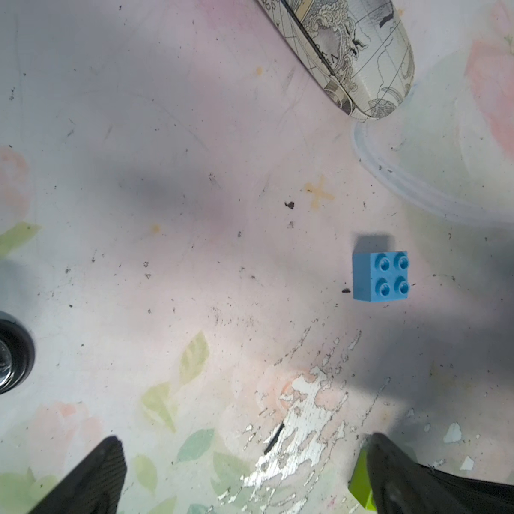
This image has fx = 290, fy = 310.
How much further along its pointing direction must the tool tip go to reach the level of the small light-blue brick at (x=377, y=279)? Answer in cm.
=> about 11 cm
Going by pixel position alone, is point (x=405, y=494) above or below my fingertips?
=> below
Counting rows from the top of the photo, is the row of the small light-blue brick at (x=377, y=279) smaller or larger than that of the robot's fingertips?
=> smaller
